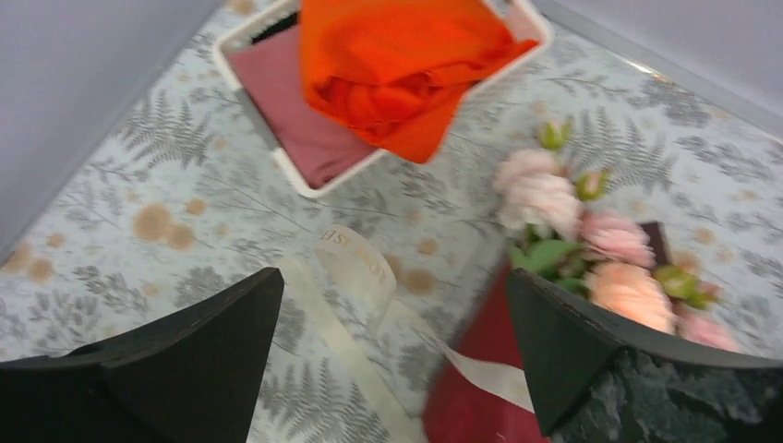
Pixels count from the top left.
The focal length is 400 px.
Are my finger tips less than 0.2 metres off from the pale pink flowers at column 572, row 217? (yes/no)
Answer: No
